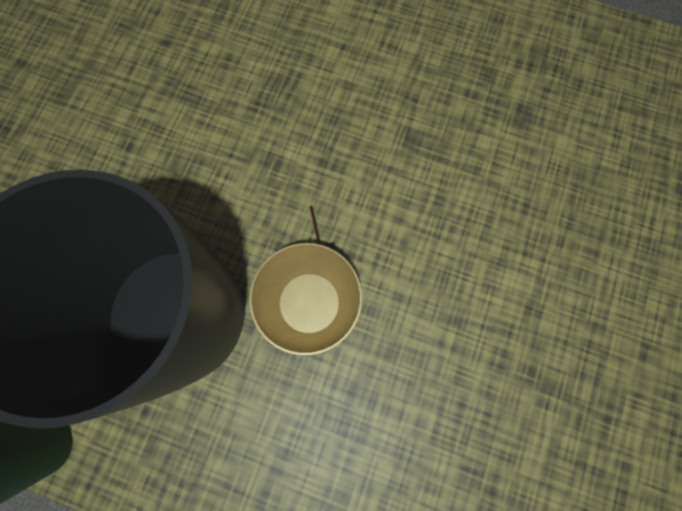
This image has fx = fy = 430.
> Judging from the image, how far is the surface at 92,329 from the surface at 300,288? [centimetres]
16.5 centimeters.
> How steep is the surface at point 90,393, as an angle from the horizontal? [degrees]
88°.
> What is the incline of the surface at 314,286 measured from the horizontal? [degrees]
0°.
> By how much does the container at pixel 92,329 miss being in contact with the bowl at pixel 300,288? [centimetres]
1.0 centimeters.
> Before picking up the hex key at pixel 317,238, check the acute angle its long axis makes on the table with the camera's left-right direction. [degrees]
77°.
